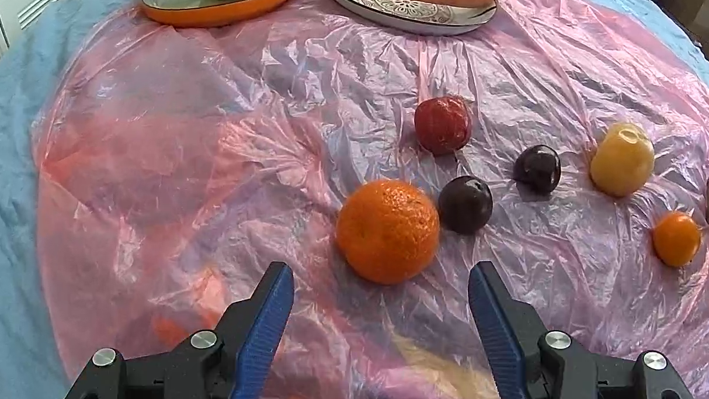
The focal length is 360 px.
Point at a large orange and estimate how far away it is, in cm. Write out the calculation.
Location: (386, 231)
Endpoints: (349, 266), (428, 195)
Size in the image = sqrt((428 - 349)^2 + (266 - 195)^2) = 106 px
Actual size ≈ 4.5 cm
Distance = focal length * actual size / size in the image = 360 * 4.5 / 106 = 15.3 cm
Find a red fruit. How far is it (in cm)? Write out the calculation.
Location: (442, 124)
Endpoints: (439, 96), (448, 154)
Size in the image = sqrt((448 - 439)^2 + (154 - 96)^2) = 59 px
Actual size ≈ 3.4 cm
Distance = focal length * actual size / size in the image = 360 * 3.4 / 59 = 20.7 cm
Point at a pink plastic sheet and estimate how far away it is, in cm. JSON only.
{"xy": [201, 145], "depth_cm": 16.8}
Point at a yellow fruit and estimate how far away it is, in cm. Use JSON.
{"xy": [622, 160], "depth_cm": 19.8}
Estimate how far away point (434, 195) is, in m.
0.186
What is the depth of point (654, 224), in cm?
20.1
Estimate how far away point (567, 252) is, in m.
0.176
